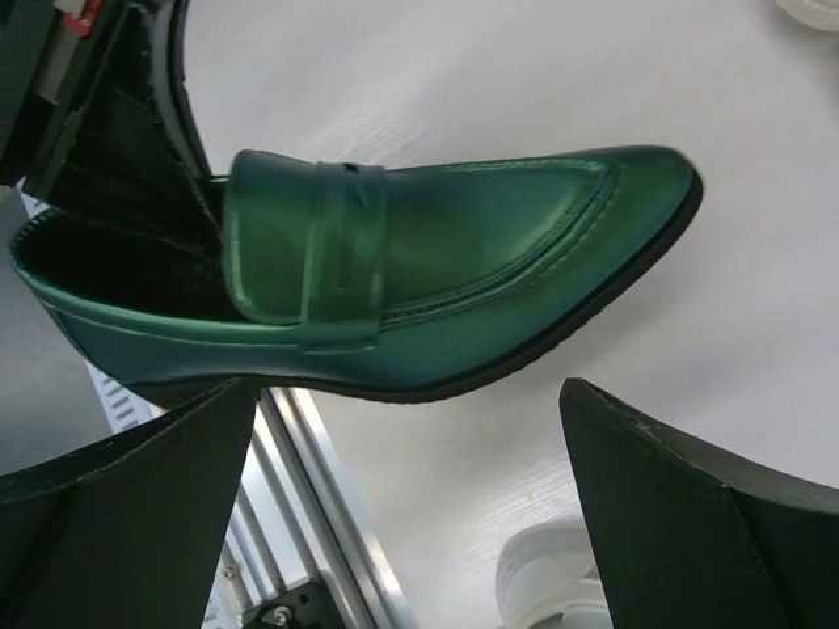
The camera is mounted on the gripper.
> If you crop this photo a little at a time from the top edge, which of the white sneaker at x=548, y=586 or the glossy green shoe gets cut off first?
The glossy green shoe
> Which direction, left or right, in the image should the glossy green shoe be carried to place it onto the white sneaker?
Right
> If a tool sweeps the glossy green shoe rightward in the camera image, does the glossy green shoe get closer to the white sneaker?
Yes
